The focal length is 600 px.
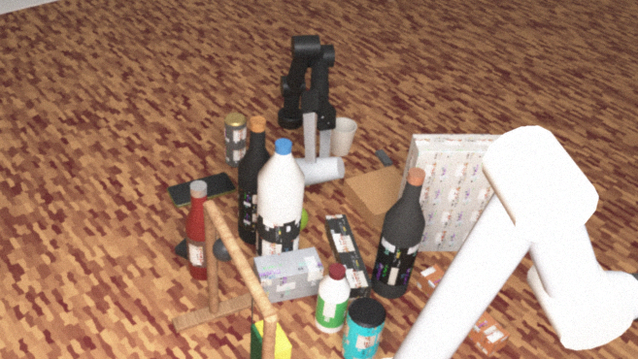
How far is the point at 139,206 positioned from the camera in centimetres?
135.9

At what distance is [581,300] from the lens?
63.7 cm

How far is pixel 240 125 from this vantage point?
1.410 meters

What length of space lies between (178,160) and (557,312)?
1055mm

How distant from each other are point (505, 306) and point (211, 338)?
0.592 m

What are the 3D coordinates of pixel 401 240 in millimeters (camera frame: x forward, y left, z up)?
(1111, -151, -111)

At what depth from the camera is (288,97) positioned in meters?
1.582

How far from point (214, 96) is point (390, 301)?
834 millimetres

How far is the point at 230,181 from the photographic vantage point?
4.717 feet

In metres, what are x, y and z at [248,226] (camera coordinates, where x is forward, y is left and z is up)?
(1.266, 0.150, -0.100)

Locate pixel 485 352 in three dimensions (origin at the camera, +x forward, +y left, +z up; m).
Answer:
(1.141, -0.311, -0.326)

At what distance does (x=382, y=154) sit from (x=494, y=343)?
603 millimetres

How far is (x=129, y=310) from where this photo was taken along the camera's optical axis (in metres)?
1.138

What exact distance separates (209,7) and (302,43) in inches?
36.78

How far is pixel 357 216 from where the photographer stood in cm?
139.6

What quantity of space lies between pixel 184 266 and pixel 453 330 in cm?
68.8

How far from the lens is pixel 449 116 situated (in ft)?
5.732

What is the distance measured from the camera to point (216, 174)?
4.773 ft
